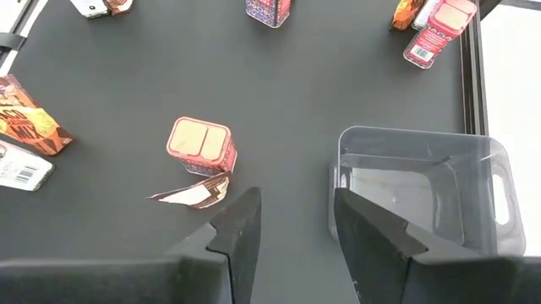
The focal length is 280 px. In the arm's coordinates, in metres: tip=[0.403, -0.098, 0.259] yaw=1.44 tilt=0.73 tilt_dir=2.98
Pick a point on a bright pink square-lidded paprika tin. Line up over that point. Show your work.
Bright pink square-lidded paprika tin: pixel (199, 143)
Spot straight below the gripper: (273, 242)
Gap right in the image ≈ -0.086 m
Gap up in the image ≈ 0.100 m
Image right, in the arm's axes = (cos(yaw), sin(yaw)) = (cos(1.44), sin(1.44)) = (0.130, 0.991)
Image up, in the arm's axes = (-sin(yaw), cos(yaw)) = (-0.991, 0.130)
Move = gap right × image right + gap up × image up = -0.086 × (0.130, 0.991) + 0.100 × (-0.991, 0.130) = (-0.110, -0.072) m
Target = tip + move = (0.403, -0.098) + (-0.110, -0.072) = (0.293, -0.170) m
Distance to move = √((-0.110)² + (-0.072)²) = 0.131 m
Already lined up (within 0.02 m)? 0.131 ≥ 0.02, so no
